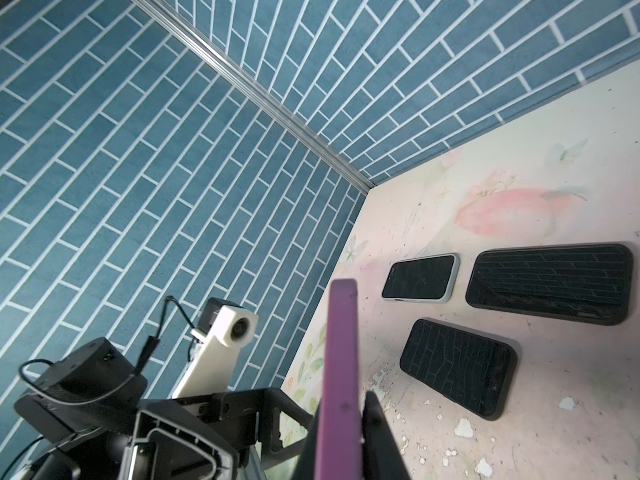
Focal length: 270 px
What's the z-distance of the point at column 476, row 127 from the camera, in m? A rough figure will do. 0.53
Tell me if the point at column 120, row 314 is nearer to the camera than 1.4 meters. yes
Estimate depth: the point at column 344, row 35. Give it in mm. 522
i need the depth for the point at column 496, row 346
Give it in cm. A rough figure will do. 27
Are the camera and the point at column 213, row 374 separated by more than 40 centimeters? no
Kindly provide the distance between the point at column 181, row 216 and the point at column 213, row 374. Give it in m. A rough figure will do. 0.51
